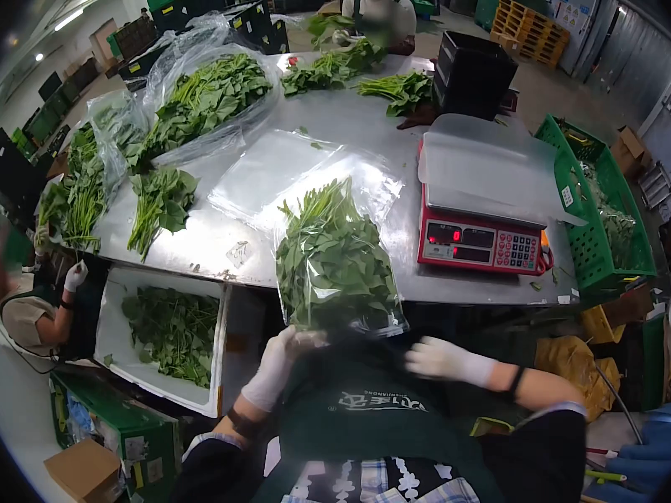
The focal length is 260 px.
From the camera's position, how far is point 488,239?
1.539 feet

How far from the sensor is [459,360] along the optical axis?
397mm

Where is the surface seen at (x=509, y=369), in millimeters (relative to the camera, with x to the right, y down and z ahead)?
(313, 217, 352)

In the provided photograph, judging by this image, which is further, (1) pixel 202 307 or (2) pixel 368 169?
(1) pixel 202 307

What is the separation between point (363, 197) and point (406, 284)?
0.740 feet

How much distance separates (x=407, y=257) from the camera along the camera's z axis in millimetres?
537

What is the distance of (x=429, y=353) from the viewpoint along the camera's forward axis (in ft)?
1.372

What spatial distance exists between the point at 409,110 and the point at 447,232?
46.2 centimetres

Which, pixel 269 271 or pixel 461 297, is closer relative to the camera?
pixel 461 297

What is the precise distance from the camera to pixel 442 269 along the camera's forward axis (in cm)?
51.5

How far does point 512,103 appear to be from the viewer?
0.689m

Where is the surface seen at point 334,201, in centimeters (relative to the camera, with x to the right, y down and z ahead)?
(-0.3, -10.2, 51.9)

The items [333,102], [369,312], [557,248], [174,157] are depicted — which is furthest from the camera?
[333,102]

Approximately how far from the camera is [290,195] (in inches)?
23.27

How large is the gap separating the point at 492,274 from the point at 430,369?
26.4cm

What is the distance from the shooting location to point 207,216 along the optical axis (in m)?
0.615

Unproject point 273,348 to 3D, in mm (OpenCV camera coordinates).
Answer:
(-105, 163, 403)

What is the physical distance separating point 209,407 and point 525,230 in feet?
3.075

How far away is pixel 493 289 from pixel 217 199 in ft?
2.346

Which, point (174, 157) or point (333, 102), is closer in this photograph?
point (174, 157)

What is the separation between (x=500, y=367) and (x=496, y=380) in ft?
0.082

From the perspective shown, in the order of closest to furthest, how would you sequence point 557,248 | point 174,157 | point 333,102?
1. point 557,248
2. point 174,157
3. point 333,102

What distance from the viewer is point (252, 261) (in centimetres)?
54.7
